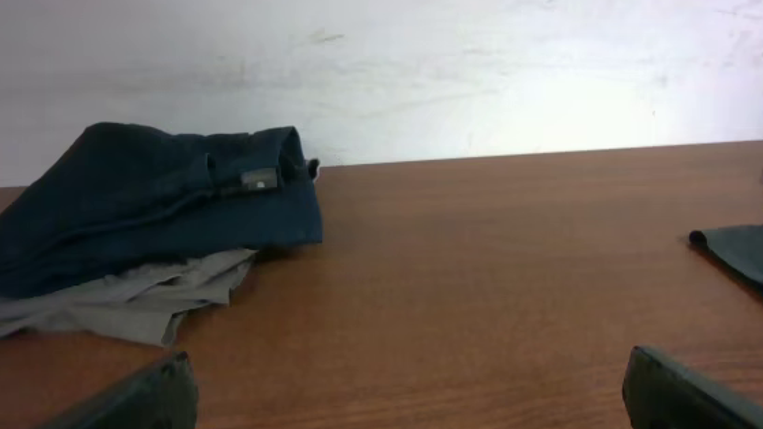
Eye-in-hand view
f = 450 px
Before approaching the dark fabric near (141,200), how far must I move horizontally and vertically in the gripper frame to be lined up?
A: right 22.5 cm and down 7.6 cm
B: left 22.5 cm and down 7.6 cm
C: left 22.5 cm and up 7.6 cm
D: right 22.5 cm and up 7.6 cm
B
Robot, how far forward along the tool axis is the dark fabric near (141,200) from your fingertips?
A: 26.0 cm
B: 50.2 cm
A
